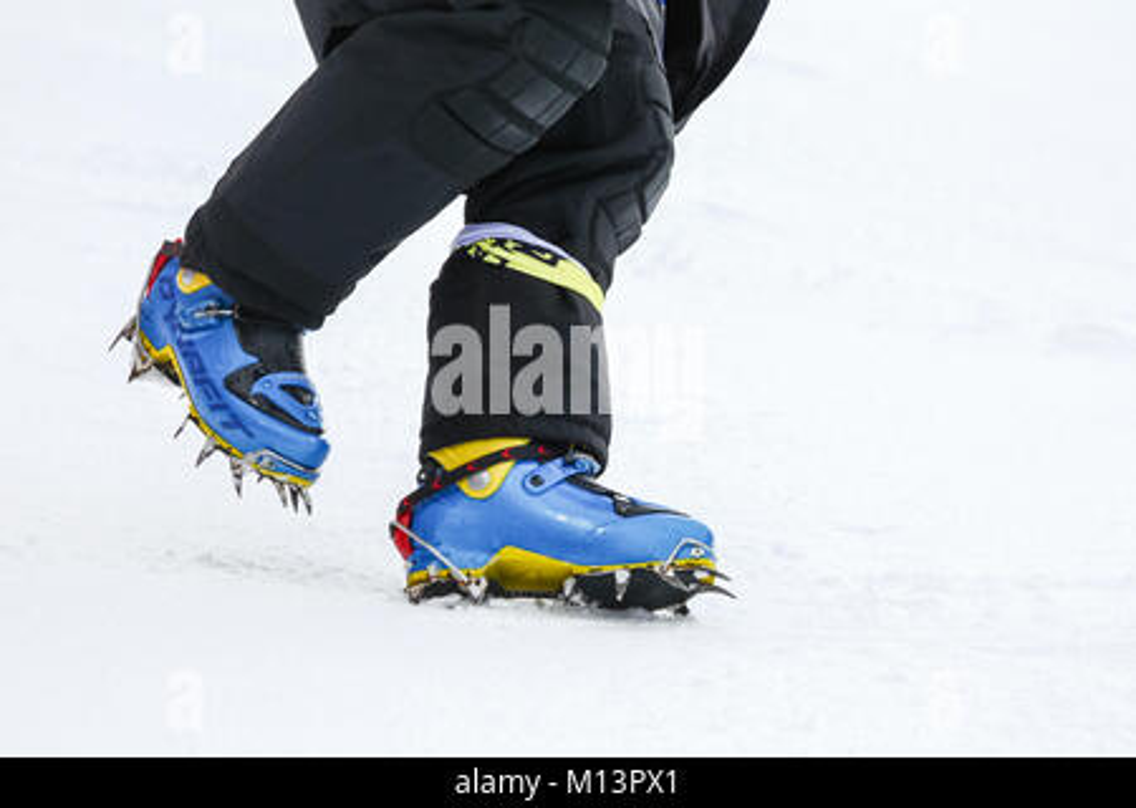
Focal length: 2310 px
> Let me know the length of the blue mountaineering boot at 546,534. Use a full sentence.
Physically, the blue mountaineering boot at 546,534 is about 0.30 m in length.
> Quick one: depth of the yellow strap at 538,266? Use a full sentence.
The camera sees the yellow strap at 538,266 at a depth of 2.16 m.
